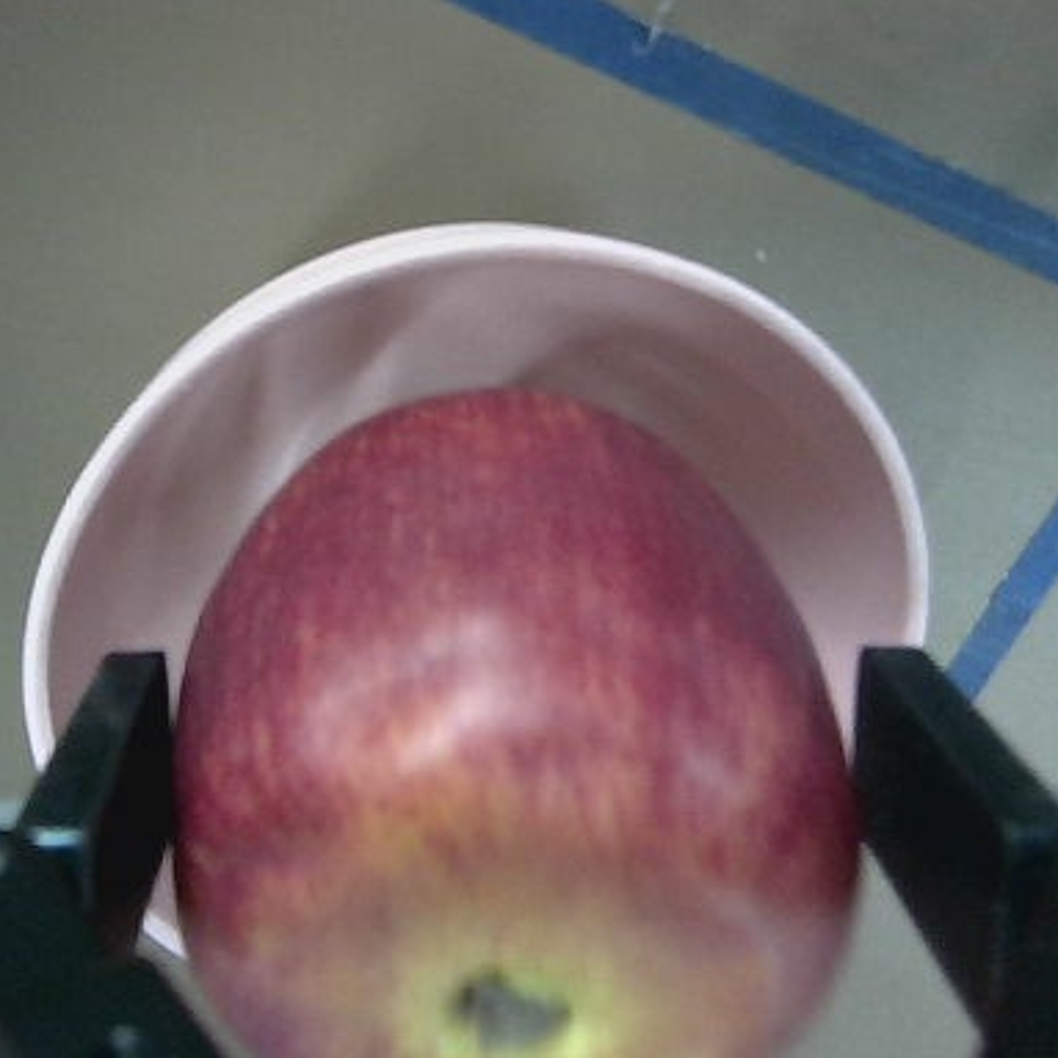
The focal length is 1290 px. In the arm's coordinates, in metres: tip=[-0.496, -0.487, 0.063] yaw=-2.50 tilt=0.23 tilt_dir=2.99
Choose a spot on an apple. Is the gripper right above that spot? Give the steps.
Apple: at (517, 700)
Spot straight below the gripper: (507, 703)
Gap right in the image ≈ -0.005 m
Gap up in the image ≈ 0.021 m
Image right, in the arm's axes = (cos(yaw), sin(yaw)) = (cos(-2.50), sin(-2.50)) = (-0.801, -0.598)
Image up, in the arm's axes = (-sin(yaw), cos(yaw)) = (0.598, -0.801)
Move = gap right × image right + gap up × image up = -0.005 × (-0.801, -0.598) + 0.021 × (0.598, -0.801) = (0.017, -0.014) m
New position = tip + move = (-0.496, -0.487) + (0.017, -0.014) = (-0.479, -0.501) m
Length of the move = √(0.017² + (-0.014)²) = 0.022 m
Lined up (within 0.02 m)? 0.022 ≥ 0.02, so no
